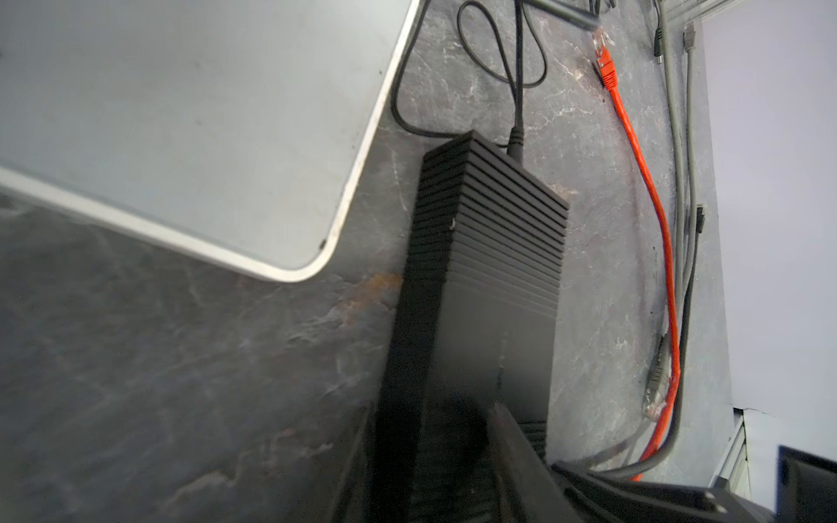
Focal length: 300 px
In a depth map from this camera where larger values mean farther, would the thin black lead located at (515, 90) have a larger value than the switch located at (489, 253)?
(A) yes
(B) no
(A)
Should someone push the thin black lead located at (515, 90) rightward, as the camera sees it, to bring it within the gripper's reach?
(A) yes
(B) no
(B)
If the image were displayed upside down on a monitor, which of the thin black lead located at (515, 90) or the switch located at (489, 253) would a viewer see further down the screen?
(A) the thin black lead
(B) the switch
(A)
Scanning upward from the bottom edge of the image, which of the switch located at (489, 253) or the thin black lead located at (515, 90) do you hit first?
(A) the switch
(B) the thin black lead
(A)
